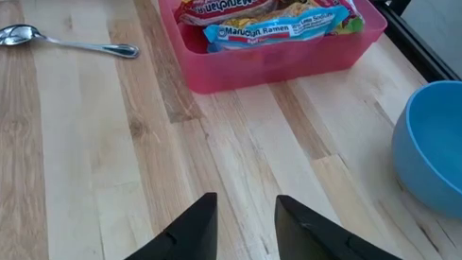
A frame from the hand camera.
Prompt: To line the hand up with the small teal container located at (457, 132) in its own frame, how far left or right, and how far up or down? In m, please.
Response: right 0.256 and down 0.042

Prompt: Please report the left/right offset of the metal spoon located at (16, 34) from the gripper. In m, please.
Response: left 0.259

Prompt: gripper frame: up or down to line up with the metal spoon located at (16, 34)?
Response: up

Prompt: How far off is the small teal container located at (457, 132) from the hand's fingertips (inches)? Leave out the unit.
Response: 13.7

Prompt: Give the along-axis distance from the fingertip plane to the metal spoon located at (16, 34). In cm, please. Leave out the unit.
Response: 30.4

